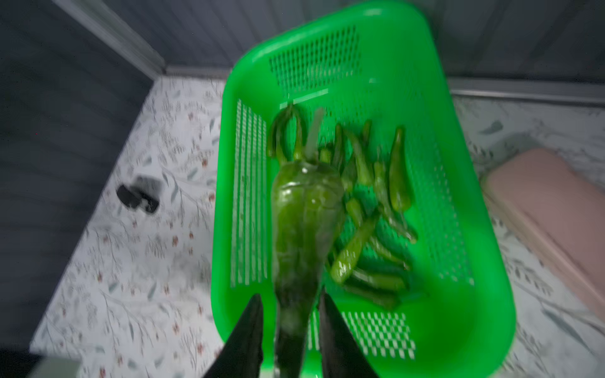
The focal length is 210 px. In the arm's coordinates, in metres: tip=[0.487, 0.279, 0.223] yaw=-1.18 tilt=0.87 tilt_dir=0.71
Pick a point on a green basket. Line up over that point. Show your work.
Green basket: pixel (491, 262)
Where the gripper would land: (346, 282)
Offset right in the image ≈ 0.116 m
Offset up in the image ≈ 0.020 m
Image right, in the arm's axes = (cos(yaw), sin(yaw)) = (cos(-1.18), sin(-1.18)) = (0.381, -0.925)
Image up, in the arm's axes = (-sin(yaw), cos(yaw)) = (0.925, 0.381)
Move = offset right × image right + offset up × image up = 0.116 × (0.381, -0.925) + 0.020 × (0.925, 0.381) = (0.063, -0.100) m
Goal = tip + move = (0.487, 0.279) + (0.063, -0.100) = (0.550, 0.179) m
Distance to move = √(0.063² + (-0.100)²) = 0.118 m
Lined up before the move (within 0.02 m)? 0.118 ≥ 0.02, so no
